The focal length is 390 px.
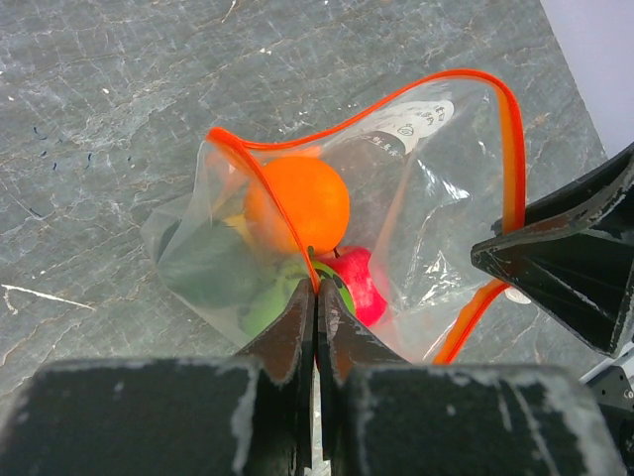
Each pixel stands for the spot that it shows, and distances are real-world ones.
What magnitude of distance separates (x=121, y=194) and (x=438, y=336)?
34.8 centimetres

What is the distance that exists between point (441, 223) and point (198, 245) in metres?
0.274

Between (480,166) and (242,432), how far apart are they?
1.685ft

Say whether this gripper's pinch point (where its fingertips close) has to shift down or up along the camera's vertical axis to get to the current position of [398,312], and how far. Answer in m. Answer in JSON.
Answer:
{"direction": "down", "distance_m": 0.061}

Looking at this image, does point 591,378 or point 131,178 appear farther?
point 591,378

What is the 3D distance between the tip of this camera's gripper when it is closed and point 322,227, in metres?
0.113

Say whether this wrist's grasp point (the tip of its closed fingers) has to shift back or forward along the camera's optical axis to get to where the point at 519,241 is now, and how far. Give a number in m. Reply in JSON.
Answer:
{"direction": "forward", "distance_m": 0.029}

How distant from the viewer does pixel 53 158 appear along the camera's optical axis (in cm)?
32.6

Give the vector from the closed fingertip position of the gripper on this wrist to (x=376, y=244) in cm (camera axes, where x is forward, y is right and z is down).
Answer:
(26.6, 6.0, -1.2)

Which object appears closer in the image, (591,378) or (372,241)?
(372,241)

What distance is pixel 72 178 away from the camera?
0.328 m

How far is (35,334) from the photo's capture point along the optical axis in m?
0.300

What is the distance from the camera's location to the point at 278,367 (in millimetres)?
72

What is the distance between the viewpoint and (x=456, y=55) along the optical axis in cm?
50.9

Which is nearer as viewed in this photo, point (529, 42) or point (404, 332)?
point (404, 332)

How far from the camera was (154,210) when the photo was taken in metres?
0.346

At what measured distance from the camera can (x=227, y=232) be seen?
1.165 feet

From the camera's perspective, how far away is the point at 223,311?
35.0cm

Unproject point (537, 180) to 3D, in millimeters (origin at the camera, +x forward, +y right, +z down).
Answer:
(520, 290, -76)

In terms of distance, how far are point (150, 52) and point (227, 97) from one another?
0.271 ft

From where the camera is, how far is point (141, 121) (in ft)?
1.169

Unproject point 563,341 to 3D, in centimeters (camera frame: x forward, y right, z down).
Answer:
(48.4, 30.4, 13.2)

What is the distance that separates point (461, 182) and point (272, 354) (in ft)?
1.454

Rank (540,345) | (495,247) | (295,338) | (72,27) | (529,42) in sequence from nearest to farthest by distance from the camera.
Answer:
(295,338), (495,247), (72,27), (540,345), (529,42)

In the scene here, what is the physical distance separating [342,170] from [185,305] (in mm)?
209

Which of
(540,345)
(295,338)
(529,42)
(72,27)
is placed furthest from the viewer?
(529,42)

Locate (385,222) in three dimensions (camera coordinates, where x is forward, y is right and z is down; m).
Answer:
(0.426, 0.069, -0.016)
